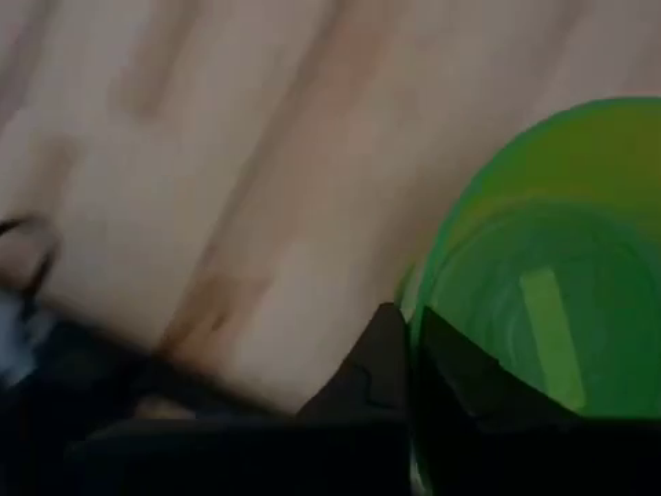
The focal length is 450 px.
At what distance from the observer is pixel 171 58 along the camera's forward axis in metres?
0.28

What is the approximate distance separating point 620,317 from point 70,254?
0.31 metres

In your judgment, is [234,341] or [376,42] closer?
[376,42]

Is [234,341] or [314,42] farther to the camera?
[234,341]

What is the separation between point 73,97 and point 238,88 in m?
0.10

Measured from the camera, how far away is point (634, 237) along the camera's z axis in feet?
0.43

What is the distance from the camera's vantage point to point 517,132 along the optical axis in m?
0.27

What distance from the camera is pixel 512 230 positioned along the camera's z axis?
0.14 m

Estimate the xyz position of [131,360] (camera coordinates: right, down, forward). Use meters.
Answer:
(-0.124, 0.071, 0.292)

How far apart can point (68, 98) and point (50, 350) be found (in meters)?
0.15

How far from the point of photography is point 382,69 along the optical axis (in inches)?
10.76

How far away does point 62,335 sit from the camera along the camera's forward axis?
28.6 cm

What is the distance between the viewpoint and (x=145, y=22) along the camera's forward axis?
276mm

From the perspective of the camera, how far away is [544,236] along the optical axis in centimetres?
13.8

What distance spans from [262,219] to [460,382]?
235mm

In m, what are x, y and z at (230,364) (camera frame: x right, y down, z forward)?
(-0.066, 0.078, 0.305)
